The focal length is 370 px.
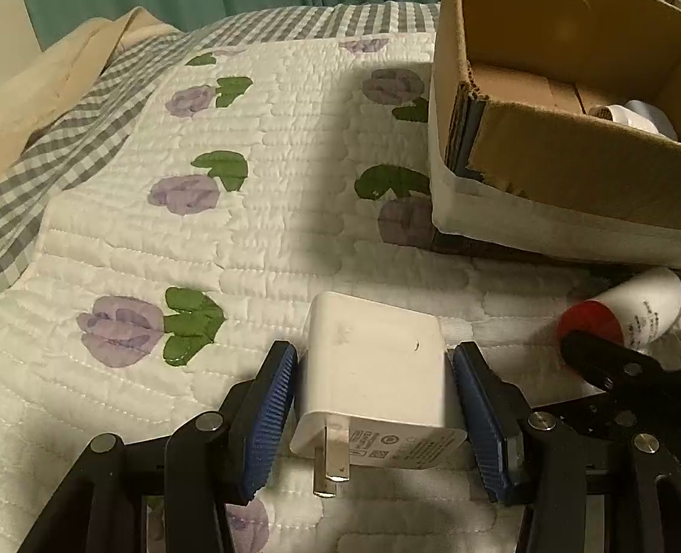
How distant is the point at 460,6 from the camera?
114 millimetres

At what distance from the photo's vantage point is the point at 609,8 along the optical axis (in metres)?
0.166

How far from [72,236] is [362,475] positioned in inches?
7.57

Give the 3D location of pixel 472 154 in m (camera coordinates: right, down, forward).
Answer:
(0.044, -0.041, 0.115)

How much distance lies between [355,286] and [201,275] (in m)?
0.076

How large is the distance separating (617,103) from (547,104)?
0.078 metres

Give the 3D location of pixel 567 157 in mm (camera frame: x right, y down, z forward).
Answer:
(75, -39, 103)

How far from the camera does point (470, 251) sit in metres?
0.183

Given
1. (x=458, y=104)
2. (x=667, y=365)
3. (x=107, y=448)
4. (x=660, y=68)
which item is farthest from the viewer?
(x=660, y=68)

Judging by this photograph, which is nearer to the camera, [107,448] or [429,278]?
[107,448]

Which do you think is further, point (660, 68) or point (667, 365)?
point (660, 68)

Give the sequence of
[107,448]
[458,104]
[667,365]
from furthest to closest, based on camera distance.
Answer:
[667,365]
[458,104]
[107,448]

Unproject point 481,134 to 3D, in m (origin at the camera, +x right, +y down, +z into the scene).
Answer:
(0.044, -0.045, 0.106)

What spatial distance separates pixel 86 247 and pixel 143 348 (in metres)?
0.075

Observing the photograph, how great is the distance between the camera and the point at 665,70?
0.186m

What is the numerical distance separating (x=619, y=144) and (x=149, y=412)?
0.650ft

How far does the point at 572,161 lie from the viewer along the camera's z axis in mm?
104

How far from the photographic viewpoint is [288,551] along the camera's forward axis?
0.339 ft

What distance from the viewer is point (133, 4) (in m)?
0.758

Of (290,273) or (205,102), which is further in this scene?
(205,102)

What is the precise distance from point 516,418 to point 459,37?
0.391 feet

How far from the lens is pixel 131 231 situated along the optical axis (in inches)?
7.35

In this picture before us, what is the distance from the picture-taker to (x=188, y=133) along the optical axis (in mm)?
240
